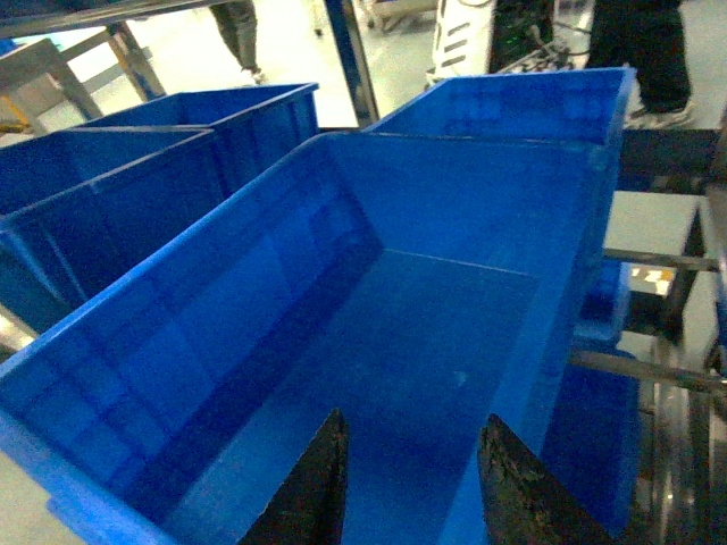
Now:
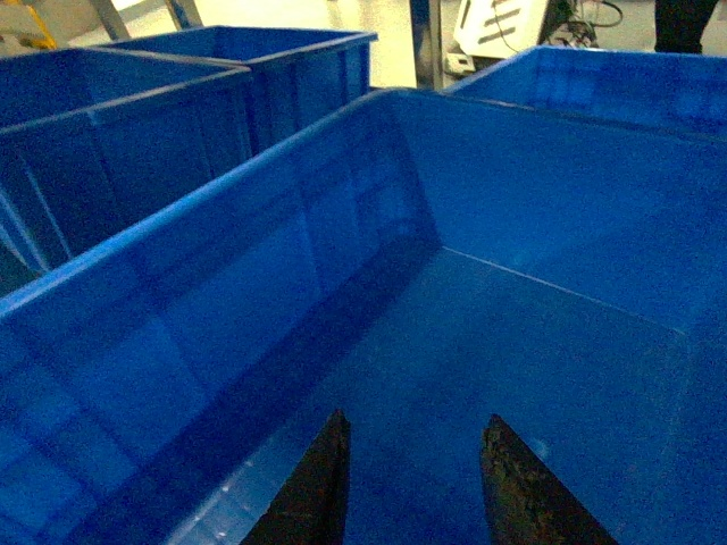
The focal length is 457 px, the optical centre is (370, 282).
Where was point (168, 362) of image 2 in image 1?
[183, 354]
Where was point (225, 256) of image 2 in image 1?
[214, 272]
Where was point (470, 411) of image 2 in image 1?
[411, 361]
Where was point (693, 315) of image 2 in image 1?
[568, 267]
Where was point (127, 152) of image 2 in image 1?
[123, 211]
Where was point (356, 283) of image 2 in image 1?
[319, 285]
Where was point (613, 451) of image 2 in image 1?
[513, 370]
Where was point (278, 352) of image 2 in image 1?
[265, 344]
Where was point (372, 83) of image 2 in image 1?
[320, 124]
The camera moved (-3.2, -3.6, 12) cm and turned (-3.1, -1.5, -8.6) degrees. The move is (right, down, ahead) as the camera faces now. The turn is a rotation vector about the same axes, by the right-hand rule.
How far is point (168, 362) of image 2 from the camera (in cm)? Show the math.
Match in image 1: (183, 354)
Lens distortion: small
Without the rotation = (183, 354) rotated by (3.1, 1.5, 8.6) degrees = (191, 301)
Disparity in y = 301 - 362 = -61 px
Pixels from centre = 301 - 282 = 19 px
Depth = (focal length × move down - pixels from centre × move ahead) / disparity = (457 × (-3.6) - 19 × 12) / (-61) = (-1645.2 - 228) / (-61) = -1873.2 / (-61) = 30.7 cm
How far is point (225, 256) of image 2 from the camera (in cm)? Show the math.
Match in image 1: (214, 272)
Lens distortion: small
Without the rotation = (214, 272) rotated by (3.1, 1.5, 8.6) degrees = (232, 225)
Disparity in y = 225 - 256 = -31 px
Pixels from centre = 225 - 282 = -57 px
Depth = (focal length × move down - pixels from centre × move ahead) / disparity = (457 × (-3.6) - (-57) × 12) / (-31) = (-1645.2 - (-684)) / (-31) = -961.2 / (-31) = 31.0 cm
